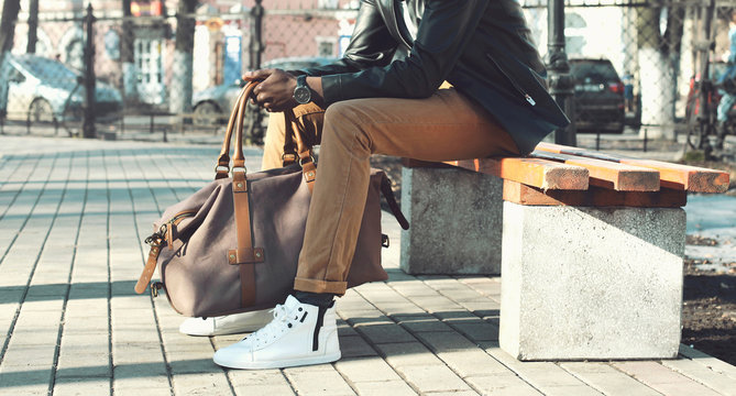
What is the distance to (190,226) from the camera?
3.47 meters

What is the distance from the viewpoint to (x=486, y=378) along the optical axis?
10.7 feet

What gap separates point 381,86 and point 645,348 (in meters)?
1.31

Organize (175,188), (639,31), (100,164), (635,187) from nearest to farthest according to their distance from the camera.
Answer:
(635,187) < (175,188) < (100,164) < (639,31)

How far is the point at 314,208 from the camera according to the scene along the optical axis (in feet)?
11.0

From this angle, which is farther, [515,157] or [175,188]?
[175,188]

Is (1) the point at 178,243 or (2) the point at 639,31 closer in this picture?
(1) the point at 178,243

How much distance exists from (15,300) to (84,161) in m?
6.72

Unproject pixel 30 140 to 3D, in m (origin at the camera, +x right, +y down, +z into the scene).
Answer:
(-4.84, -0.83, 14.30)

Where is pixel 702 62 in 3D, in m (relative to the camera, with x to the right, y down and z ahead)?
(4.00, -1.62, 11.93)

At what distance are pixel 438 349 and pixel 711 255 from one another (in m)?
3.01

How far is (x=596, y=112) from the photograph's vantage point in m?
18.1

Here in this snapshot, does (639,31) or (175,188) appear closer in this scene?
(175,188)

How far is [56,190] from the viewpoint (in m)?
8.09

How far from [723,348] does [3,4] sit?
1982cm

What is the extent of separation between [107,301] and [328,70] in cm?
137

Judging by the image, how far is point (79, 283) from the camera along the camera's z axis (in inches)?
182

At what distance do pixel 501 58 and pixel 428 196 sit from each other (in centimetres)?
144

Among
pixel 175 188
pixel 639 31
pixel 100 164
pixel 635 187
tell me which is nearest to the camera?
pixel 635 187

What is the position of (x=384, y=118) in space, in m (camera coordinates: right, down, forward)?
(0.06, -0.27, 3.38)

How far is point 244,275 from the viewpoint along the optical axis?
11.1 ft

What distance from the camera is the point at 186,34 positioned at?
20.8 m

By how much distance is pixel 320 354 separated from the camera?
340 cm
